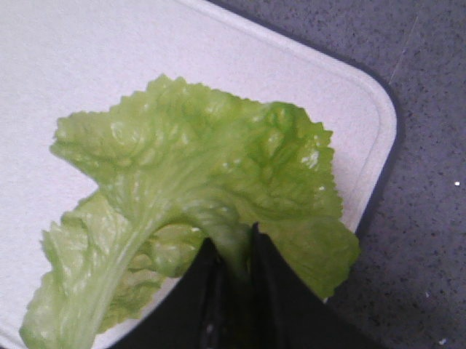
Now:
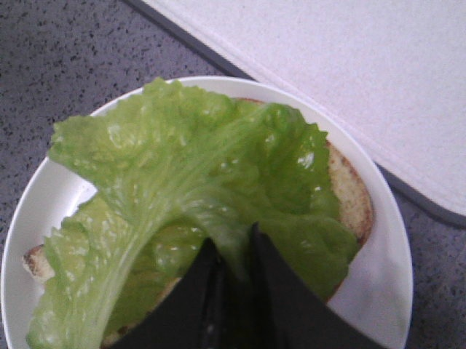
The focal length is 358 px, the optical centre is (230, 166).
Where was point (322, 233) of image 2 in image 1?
moved
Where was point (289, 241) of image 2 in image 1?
moved
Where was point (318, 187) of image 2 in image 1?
moved
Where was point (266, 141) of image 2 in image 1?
moved
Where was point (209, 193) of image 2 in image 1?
moved
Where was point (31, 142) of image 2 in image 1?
out of view
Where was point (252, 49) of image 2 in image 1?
out of view
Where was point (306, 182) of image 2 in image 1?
moved
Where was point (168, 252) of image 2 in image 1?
moved
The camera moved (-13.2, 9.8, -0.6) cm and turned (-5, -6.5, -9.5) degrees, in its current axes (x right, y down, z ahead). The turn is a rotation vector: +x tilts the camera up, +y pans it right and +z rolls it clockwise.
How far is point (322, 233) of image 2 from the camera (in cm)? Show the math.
Match in image 1: it moved, so can't triangulate
Estimated depth ~ 13.9 cm
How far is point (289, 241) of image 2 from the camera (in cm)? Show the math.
Match in image 1: it moved, so can't triangulate
Estimated depth ~ 12.9 cm
